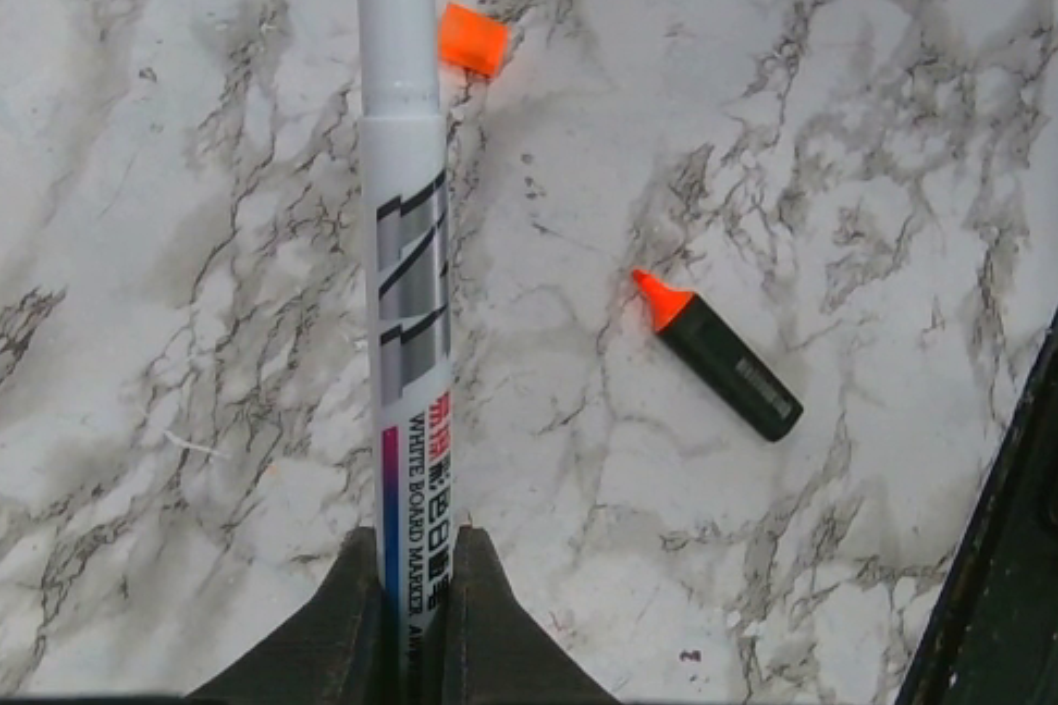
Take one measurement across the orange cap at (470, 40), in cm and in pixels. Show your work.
Real span ≈ 2.6 cm
Edge pixels: (462, 67), (480, 13)
Span in pixels = √((480 - 462)² + (67 - 13)²) = 57 px
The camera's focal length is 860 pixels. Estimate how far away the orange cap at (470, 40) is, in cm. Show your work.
Depth = focal length · real span / span in pixels = 860 · 2.6 / 57 = 39.2 cm
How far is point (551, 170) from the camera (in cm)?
39.3
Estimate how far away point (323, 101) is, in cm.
37.0
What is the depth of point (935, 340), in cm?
43.0
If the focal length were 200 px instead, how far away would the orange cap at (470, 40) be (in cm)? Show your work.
Depth = focal length · real span / span in pixels = 200 · 2.6 / 57 = 9.1 cm
